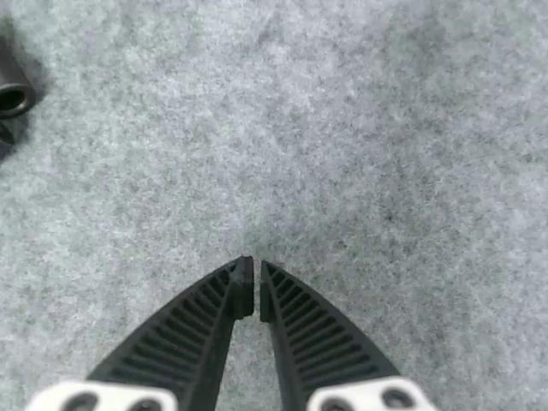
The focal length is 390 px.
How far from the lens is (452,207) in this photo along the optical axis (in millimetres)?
144

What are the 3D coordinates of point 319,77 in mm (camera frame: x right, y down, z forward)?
(14, -49, 148)

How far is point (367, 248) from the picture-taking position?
5.56 inches

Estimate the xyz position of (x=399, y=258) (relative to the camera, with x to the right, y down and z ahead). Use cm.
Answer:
(4.3, 1.9, 14.1)

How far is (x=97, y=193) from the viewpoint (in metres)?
0.14

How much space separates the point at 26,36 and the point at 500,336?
208 mm

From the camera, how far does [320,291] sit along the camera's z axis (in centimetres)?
13.9

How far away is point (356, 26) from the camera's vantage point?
15.0 centimetres

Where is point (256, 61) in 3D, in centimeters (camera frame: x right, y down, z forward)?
(-1.0, -5.5, 14.7)

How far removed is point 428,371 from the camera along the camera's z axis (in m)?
0.14

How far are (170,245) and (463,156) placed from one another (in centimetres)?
11.4

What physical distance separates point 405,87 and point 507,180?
52 millimetres

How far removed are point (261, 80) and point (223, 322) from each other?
9.1 centimetres

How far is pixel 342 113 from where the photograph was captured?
146mm

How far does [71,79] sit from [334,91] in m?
0.10

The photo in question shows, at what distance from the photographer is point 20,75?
0.444 ft

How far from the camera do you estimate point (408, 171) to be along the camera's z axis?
0.475ft

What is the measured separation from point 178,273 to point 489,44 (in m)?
0.15
